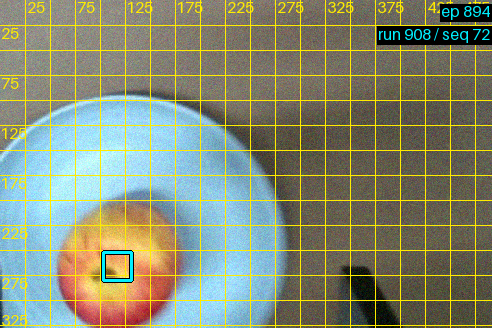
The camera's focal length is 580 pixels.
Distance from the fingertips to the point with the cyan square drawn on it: 0.17 m.
